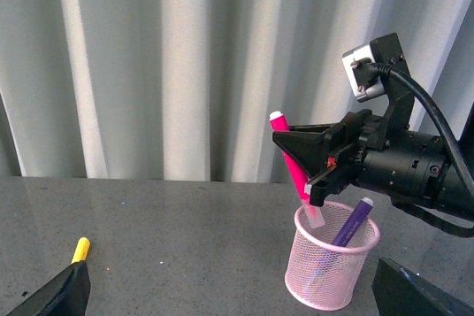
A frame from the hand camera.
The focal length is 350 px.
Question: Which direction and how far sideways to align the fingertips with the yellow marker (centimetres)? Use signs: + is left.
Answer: 15.7

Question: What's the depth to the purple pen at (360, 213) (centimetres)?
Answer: 38.4

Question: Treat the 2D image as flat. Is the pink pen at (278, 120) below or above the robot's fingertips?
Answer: above

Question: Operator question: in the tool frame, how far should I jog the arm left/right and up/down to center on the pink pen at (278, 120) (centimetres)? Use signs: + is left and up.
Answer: [-6.7, -2.9]

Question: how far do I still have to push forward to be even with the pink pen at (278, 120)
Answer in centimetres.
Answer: 23.3

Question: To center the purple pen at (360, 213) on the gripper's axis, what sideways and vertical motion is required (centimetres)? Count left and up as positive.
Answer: [-17.3, -13.6]

